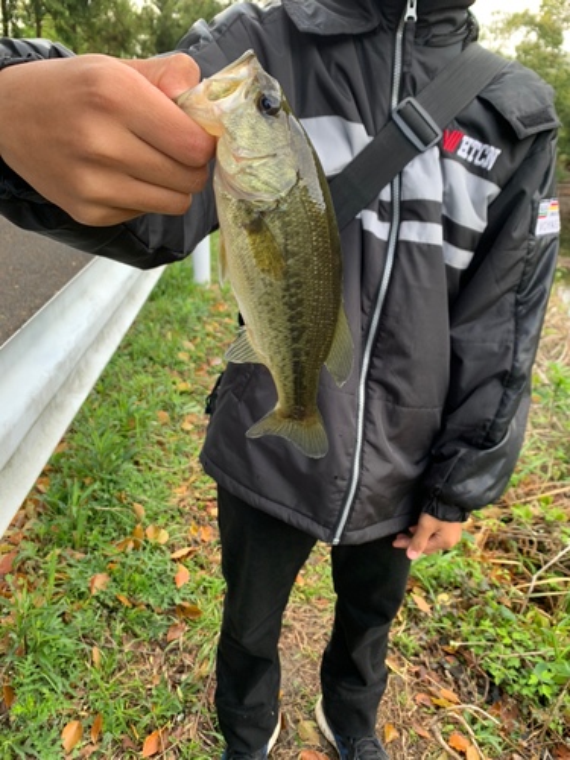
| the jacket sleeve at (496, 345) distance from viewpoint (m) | 0.946 |
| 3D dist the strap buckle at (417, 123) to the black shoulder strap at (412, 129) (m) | 0.010 |
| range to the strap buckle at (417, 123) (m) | 0.864 |
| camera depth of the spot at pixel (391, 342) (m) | 0.913 |
